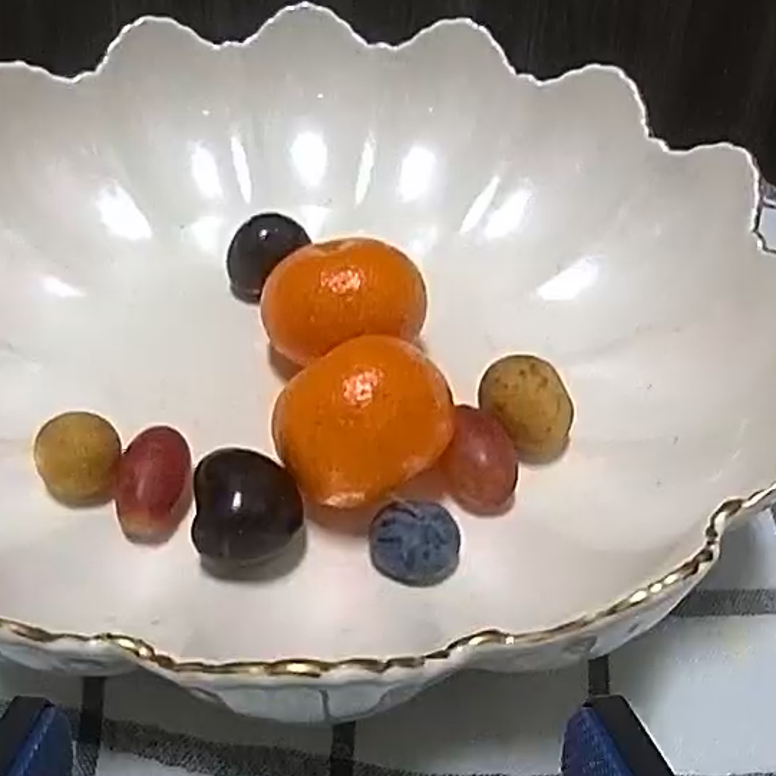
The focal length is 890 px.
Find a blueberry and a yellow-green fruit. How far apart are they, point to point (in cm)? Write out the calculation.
Blueberry: at (413, 541), depth ~ 21.0 cm
Yellow-green fruit: at (524, 392), depth ~ 23.0 cm
Difference across the image ~ 4.9 cm
Depth difference = 23.0 - 21.0 = 2.0 cm
Total distance = sqrt(difference across the image**2 + depth difference**2) = sqrt(4.9**2 + 2.0**2) = 5.3 cm
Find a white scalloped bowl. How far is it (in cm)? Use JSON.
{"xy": [30, 268], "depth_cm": 28.5}
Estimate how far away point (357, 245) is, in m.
0.245
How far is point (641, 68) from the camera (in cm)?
52.0
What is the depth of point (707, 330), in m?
0.241
